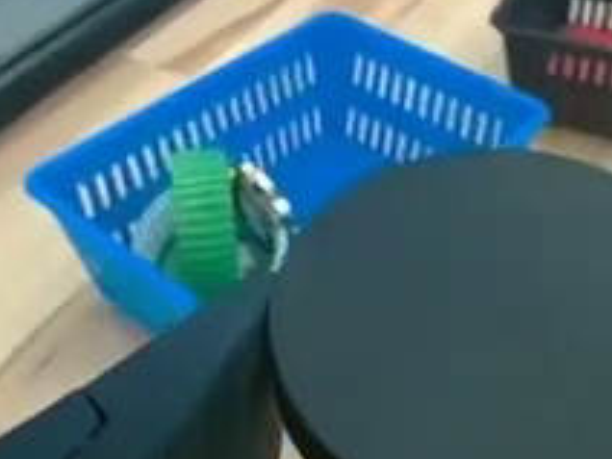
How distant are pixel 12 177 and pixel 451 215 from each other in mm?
335

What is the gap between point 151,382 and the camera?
0.078m

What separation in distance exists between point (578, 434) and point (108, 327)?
276 mm

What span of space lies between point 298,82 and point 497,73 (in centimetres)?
12.0

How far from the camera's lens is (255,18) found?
49.9cm

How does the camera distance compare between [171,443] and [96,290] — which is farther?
[96,290]

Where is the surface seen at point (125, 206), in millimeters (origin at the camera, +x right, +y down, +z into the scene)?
(-64, -9, 345)

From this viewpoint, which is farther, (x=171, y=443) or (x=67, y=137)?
(x=67, y=137)

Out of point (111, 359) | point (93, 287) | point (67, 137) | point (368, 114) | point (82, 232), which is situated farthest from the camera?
point (67, 137)

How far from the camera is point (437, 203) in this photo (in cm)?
10.0

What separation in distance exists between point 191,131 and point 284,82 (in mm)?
49

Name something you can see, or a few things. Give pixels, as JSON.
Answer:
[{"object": "red block", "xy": [599, 38]}]

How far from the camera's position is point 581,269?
0.304ft

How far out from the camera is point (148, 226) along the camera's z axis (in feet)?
1.116

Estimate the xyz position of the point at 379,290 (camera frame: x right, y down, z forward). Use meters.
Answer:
(0.007, 0.006, 0.093)

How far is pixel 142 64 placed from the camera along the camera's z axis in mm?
469

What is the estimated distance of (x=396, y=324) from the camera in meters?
0.090

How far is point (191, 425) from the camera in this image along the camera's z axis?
7.3cm
